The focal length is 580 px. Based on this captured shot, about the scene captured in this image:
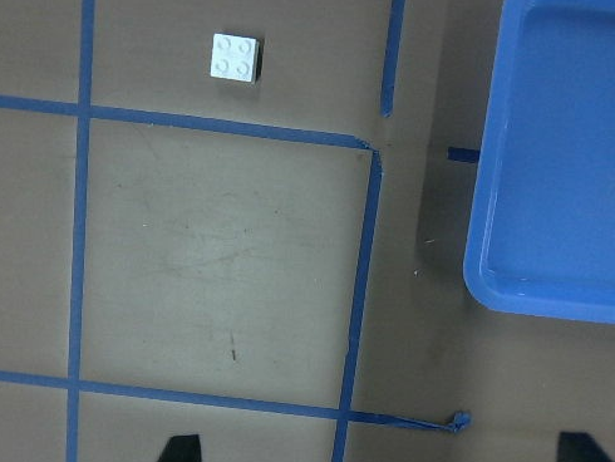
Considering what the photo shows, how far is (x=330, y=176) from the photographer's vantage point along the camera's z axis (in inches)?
18.83

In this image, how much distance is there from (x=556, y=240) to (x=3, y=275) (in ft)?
1.54

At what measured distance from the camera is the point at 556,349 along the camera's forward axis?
49.4cm

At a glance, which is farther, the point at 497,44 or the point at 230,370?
the point at 230,370

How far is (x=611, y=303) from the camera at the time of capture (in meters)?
0.46

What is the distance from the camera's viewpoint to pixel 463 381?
505 millimetres

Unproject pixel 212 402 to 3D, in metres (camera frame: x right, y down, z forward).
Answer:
(-0.084, 0.152, 0.522)

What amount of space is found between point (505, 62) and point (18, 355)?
0.47 metres

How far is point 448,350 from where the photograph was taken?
0.50m

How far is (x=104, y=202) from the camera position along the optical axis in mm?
494

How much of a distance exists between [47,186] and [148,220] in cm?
8.8

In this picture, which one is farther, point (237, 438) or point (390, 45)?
point (237, 438)

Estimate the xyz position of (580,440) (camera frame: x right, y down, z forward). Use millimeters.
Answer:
(65, 50, 135)

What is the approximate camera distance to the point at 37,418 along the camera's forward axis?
0.54 metres

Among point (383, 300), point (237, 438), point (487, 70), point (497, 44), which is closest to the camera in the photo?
point (497, 44)

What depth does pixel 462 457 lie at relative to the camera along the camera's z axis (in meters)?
0.52

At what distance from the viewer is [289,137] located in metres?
0.47

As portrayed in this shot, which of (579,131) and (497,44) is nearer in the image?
(497,44)

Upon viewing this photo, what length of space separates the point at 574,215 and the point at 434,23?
193 millimetres

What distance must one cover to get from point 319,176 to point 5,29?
0.27m

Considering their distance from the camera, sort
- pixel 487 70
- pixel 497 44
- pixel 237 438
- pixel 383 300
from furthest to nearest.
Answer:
pixel 237 438 → pixel 383 300 → pixel 487 70 → pixel 497 44

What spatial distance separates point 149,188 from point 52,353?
173 millimetres

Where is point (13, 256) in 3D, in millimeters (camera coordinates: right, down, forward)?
(-249, 22, 507)
